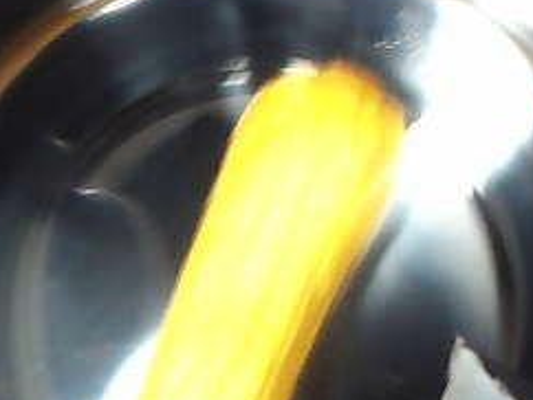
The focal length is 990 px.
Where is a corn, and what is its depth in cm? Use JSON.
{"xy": [298, 198], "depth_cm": 23.6}
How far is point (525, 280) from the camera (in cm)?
25.8
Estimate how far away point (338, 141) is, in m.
0.24
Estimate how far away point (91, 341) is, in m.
0.28
